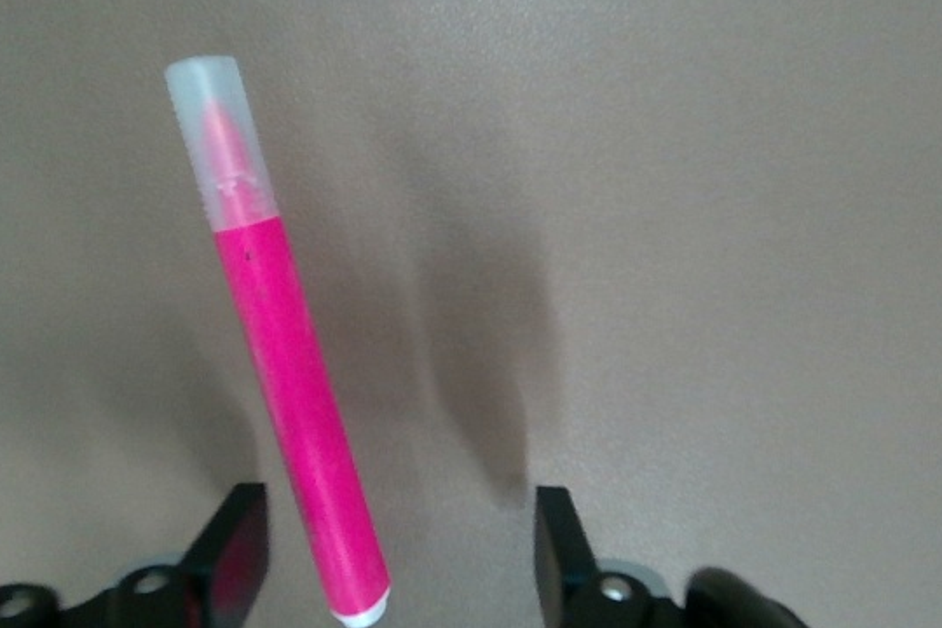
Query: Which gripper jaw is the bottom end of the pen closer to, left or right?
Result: The left jaw
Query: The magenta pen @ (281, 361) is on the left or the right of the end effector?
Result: left
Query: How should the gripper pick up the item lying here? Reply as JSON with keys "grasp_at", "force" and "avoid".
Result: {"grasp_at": "middle of the barrel, jaws across its width", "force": "light to moderate", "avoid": "pulling on the cap, which may come off"}
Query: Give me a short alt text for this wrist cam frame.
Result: Capped marker between gripper jaws
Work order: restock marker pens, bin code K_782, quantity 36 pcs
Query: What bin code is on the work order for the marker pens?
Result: The bin code for the marker pens is K_782.
